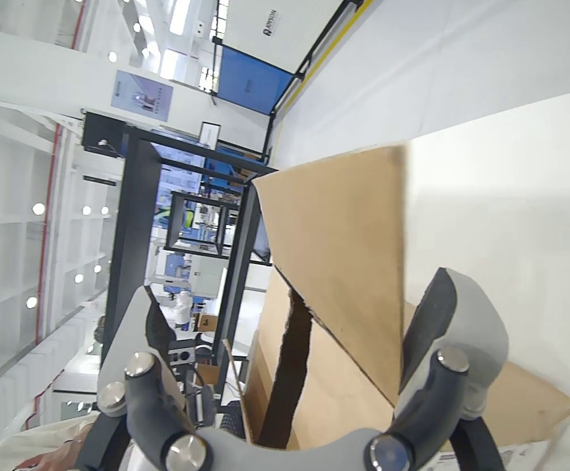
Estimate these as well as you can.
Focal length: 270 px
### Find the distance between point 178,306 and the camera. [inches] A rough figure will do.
63 inches

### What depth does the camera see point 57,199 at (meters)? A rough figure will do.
4.30 meters

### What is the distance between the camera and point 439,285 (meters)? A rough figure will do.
0.09 meters

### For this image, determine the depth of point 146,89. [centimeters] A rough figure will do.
314 centimeters

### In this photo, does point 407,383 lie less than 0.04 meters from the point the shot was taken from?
no

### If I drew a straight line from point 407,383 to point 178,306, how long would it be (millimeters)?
1702 millimeters

